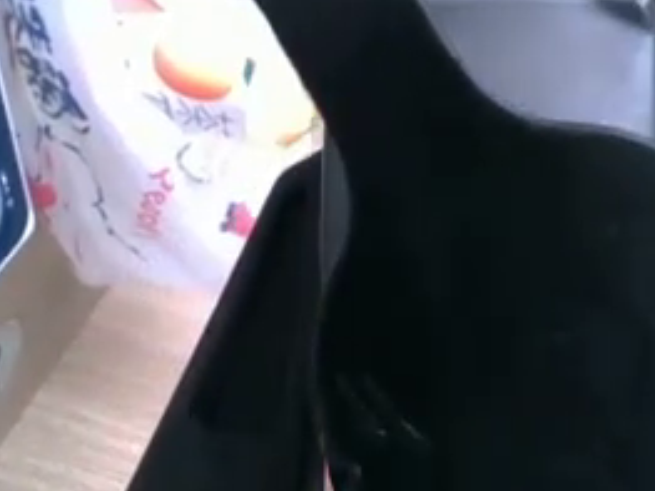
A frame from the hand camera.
| depth separation point 51,130 to point 88,257 | 9.2 cm |
| distance between point 193,103 and point 113,178 | 5.6 cm |
| point 113,178 depth value | 40.6 cm |
| point 160,330 z-depth | 64.6 cm |
| lens-to-point 197,98 distance | 38.7 cm |
